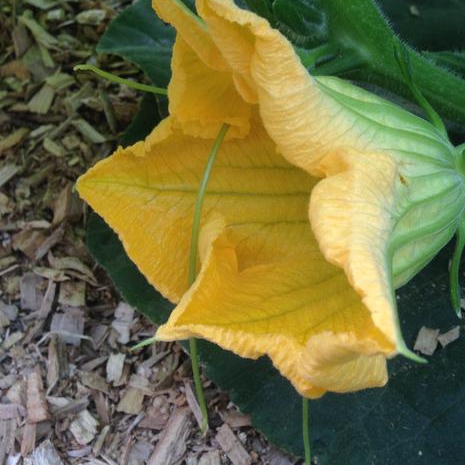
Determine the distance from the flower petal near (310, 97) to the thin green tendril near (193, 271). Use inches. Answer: Around 3.5 in.
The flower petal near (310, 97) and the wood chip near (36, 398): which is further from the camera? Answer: The wood chip.
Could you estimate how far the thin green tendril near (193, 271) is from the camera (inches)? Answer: Around 18.8 in.
